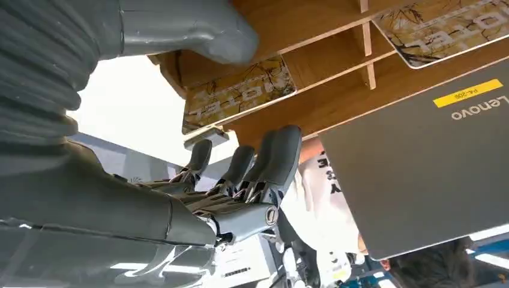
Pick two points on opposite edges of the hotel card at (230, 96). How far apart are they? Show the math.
Real size ≈ 5.4 cm
Edges: (184, 114), (289, 75)
Size in the image = √((289 - 184)² + (114 - 75)²) = 112 px
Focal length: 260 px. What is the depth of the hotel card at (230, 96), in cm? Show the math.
Depth = focal length · real size / size in the image = 260 · 5.4 / 112 = 12.5 cm
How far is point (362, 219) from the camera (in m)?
0.282
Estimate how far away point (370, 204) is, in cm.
28.8
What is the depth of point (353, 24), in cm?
13.0
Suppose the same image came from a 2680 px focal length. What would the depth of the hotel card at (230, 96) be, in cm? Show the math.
Depth = focal length · real size / size in the image = 2680 · 5.4 / 112 = 129.2 cm
